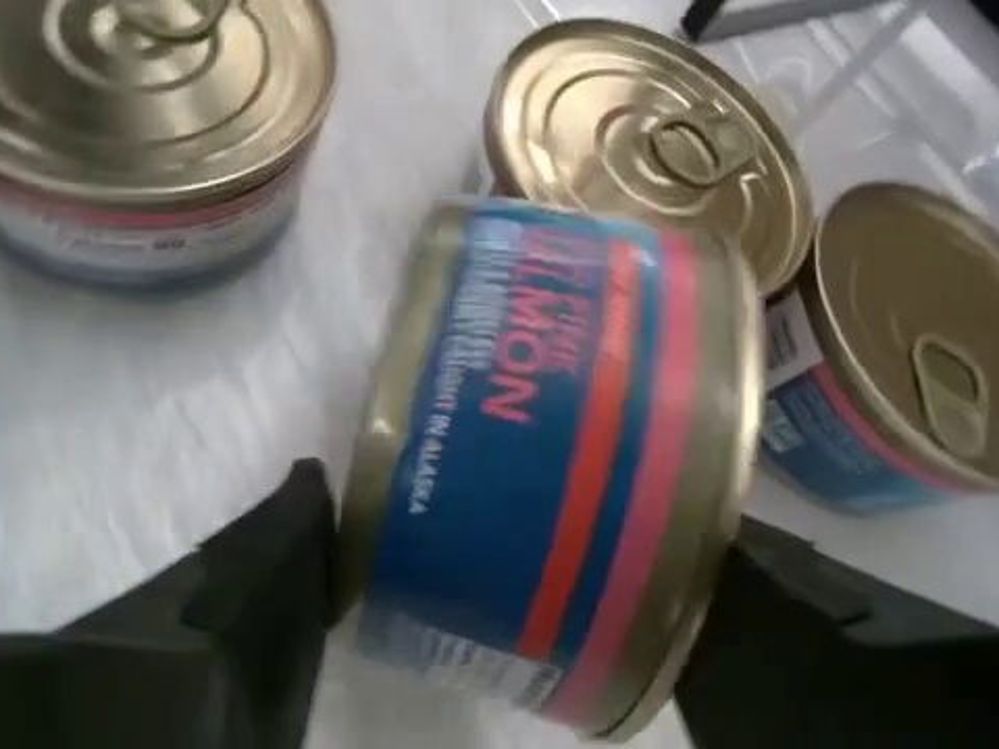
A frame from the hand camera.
Measured along its longest side, the salmon tin is about 7.2 cm.
To fit around the salmon tin, the fingers should spread 4.6 cm.
The camera sees the salmon tin at a depth of 8.2 cm.
